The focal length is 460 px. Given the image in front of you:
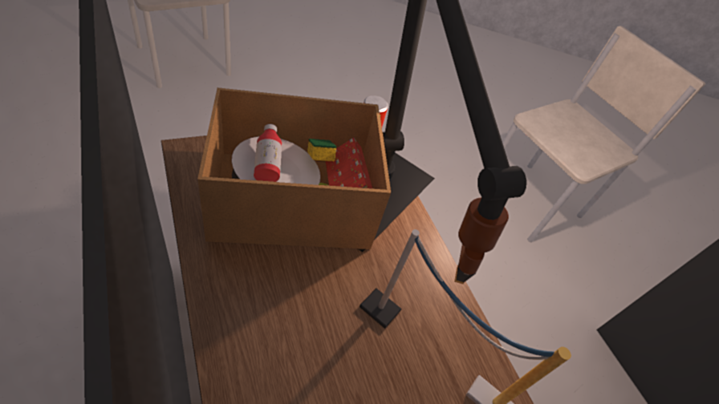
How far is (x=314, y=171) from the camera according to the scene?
1.141 meters

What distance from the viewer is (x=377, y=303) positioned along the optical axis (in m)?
1.049

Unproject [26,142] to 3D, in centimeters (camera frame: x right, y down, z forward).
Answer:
(-149.1, -26.7, 205.3)

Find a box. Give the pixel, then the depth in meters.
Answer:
(348, 167), 1.114 meters

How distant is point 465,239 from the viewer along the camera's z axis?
83.6 cm

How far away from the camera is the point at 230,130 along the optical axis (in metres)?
1.206

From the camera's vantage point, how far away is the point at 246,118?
3.867 ft

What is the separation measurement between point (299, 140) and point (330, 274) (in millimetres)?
386

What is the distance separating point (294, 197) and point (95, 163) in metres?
0.490

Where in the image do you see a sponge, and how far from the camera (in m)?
(322, 150), 1.107 m

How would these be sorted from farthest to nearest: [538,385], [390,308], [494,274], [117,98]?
[494,274], [538,385], [390,308], [117,98]

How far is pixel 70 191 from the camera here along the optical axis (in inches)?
76.07

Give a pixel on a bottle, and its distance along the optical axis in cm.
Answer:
(268, 155), 103.4 cm

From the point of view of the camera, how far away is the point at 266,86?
8.558 ft

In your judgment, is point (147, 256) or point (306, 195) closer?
point (147, 256)

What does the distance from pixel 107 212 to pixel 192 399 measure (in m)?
1.217

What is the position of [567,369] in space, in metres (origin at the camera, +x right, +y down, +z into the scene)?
(0.827, 0.667, 1.823)

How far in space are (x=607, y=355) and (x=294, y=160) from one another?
1587 mm

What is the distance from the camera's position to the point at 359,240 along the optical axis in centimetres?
112.3

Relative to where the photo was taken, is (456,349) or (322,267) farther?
(322,267)
